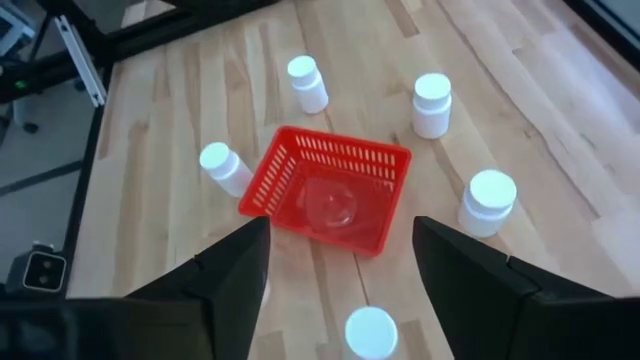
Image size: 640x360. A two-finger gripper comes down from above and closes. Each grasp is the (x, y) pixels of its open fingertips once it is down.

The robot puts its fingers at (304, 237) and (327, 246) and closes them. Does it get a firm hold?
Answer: No

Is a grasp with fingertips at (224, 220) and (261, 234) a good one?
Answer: No

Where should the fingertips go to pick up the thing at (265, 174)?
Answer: [[311, 254], [320, 230]]

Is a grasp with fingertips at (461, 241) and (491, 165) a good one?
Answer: Yes

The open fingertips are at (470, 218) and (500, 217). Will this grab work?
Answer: No

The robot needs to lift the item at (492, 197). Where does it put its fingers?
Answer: [[451, 191], [520, 219]]

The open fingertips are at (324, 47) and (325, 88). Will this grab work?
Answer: No

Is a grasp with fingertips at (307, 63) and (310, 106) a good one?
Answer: Yes

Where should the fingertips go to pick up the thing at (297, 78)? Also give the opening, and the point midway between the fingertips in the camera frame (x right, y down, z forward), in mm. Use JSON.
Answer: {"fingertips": [[286, 92], [329, 76]], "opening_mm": 59, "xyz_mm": [-14, -120, 419]}

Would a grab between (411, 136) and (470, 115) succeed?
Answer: No

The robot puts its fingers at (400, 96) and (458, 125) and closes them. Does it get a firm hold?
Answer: Yes

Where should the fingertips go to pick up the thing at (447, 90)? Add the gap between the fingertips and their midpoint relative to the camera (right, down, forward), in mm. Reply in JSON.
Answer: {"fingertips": [[404, 106], [460, 107]], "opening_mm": 59, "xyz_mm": [125, -78, 356]}

